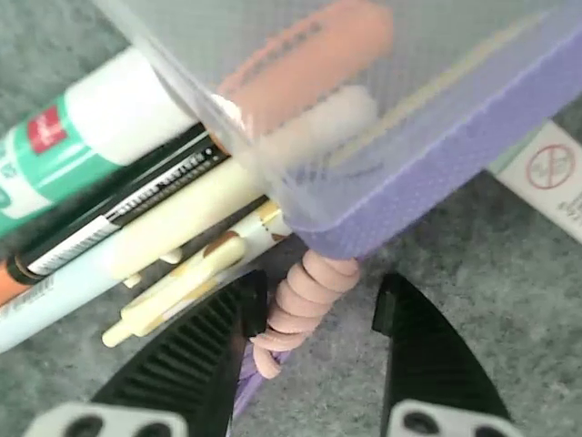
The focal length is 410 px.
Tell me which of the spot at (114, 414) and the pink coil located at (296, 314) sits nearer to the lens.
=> the spot at (114, 414)
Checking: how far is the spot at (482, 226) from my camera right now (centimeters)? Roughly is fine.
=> 11 cm
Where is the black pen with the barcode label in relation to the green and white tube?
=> The black pen lies right next to the green and white tube.
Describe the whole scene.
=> Several pens and a green and white tube lie side by side on a mottled grey surface, partly covered by a translucent mesh pouch with a purple edge. A pink coiled item sits between two black gripper fingers. Part of a white item with a red circular symbol shows at the right.
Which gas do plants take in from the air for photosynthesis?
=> Carbon dioxide
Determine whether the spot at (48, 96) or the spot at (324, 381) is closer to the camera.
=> the spot at (48, 96)
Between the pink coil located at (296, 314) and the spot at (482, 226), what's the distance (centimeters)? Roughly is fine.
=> 6 cm
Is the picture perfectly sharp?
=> No, it is a little soft
